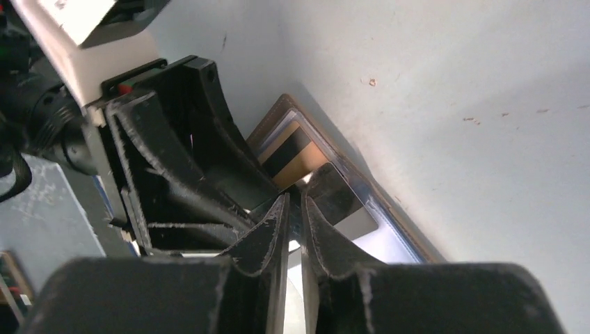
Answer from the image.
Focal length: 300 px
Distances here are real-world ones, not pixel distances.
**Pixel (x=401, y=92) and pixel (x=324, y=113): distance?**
0.050 meters

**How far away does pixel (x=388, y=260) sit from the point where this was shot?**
0.196 meters

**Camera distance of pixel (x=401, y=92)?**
0.173 meters

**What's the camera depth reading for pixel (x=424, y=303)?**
0.030 meters

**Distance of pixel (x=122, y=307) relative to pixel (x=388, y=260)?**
0.189 meters

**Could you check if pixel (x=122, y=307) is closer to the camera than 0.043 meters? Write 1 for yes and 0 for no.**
1

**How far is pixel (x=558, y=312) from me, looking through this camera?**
0.162 meters

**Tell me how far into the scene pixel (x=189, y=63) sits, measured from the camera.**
0.178 meters

